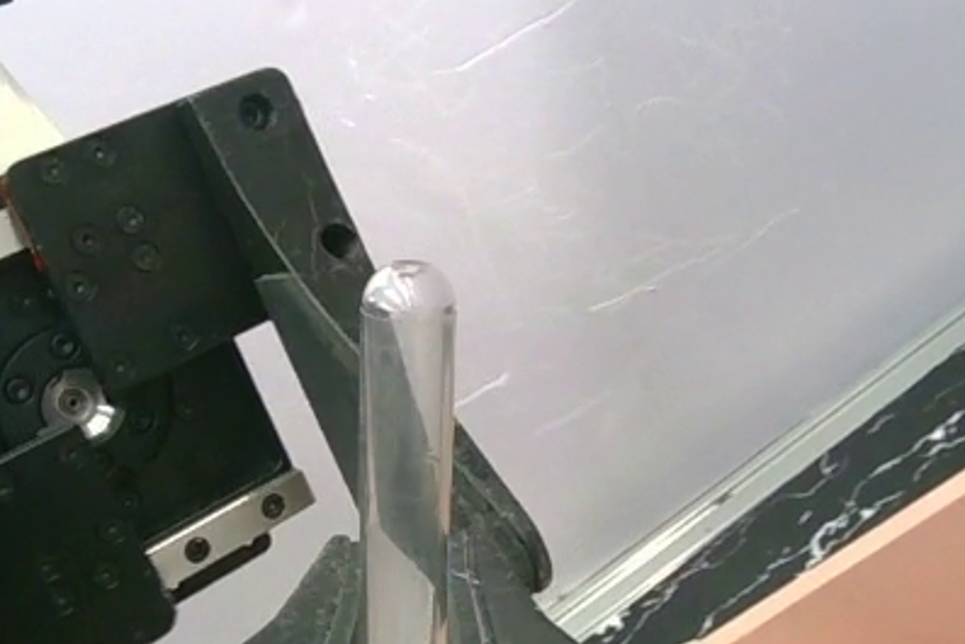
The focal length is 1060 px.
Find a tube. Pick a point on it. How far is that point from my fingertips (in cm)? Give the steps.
Where the fingertips would meet: at (368, 546), depth ≈ 14.9 cm
Tube: at (404, 307), depth ≈ 13.1 cm
Ahead = object depth - fingertip depth = 13.1 - 14.9 = -1.8 cm
Right of the fingertips ≈ 0.5 cm
Down from the fingertips ≈ -3.2 cm
Straight-line distance = √(ahead² + right² + down²) = √((-1.8)² + 0.5² + (-3.2)²) = 3.7 cm
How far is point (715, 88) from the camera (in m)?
0.684
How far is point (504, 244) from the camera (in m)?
0.689
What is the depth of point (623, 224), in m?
0.706
